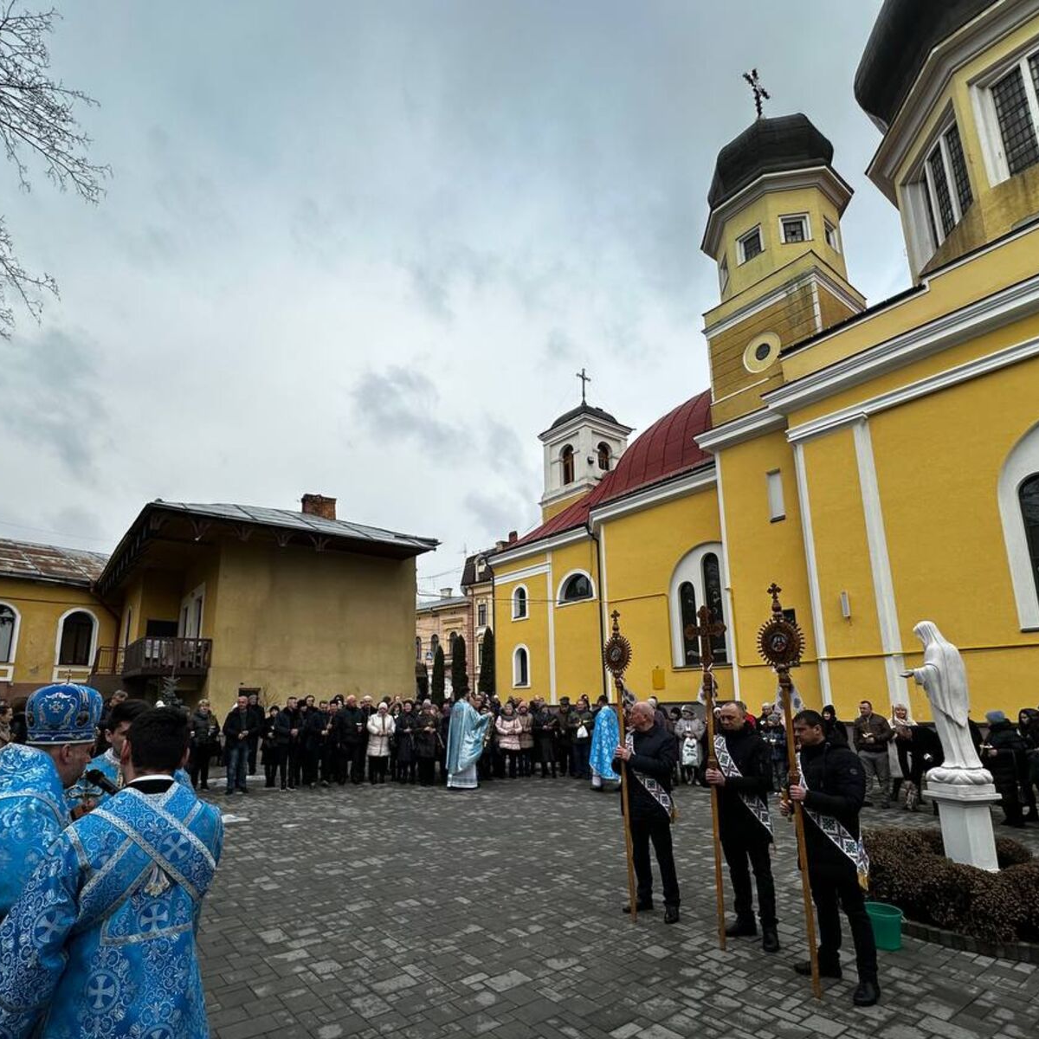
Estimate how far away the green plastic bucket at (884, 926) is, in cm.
521.5
